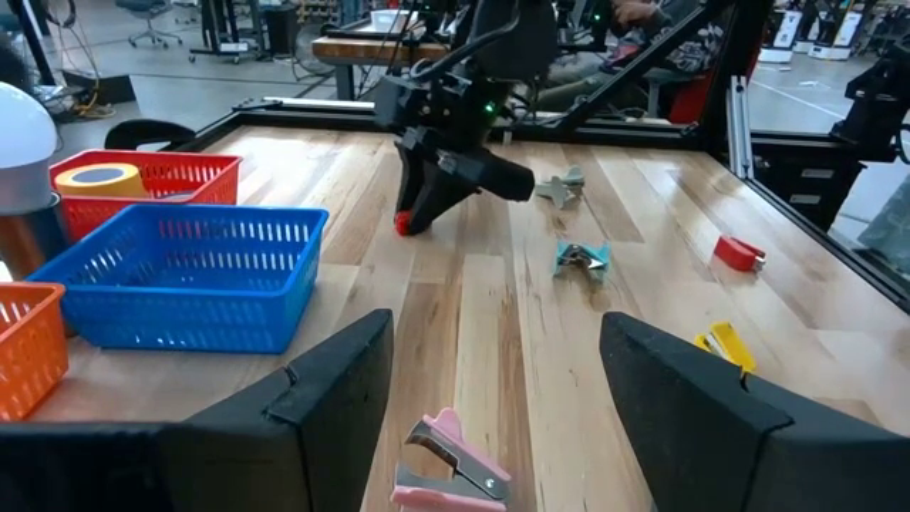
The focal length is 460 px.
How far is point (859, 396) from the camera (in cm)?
29.7
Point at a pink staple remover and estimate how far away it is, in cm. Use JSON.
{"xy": [475, 491], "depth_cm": 22.0}
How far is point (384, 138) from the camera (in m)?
0.716
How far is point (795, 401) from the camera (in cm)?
6.5
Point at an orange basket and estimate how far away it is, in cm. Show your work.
Position in the image: (33, 342)
Edge pixels: (34, 283), (34, 408)
Apparent span = 408 − 283 = 125 px
Physical span ≈ 7.0 cm
Depth = focal length × physical span ÷ apparent span = 460 × 7.0 ÷ 125 = 25.8 cm
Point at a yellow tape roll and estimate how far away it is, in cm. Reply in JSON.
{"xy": [111, 179], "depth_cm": 40.3}
